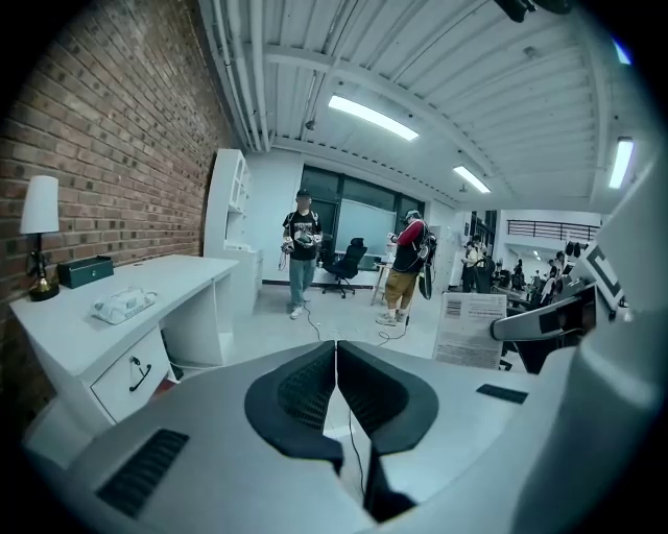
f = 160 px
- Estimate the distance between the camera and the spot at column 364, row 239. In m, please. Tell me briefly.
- 4.14 m, roughly.
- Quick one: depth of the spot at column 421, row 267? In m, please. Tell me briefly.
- About 1.98 m.
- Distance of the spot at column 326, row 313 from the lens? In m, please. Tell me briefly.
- I'd estimate 2.24 m.
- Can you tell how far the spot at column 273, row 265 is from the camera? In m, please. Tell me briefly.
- It's about 3.15 m away.
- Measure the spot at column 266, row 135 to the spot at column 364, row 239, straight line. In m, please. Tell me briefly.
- Looks like 3.21 m.
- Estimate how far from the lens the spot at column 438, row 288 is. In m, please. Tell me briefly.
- Depth: 4.33 m.
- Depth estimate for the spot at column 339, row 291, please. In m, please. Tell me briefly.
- Roughly 3.39 m.
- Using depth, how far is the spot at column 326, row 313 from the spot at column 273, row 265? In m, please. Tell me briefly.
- Approximately 1.61 m.
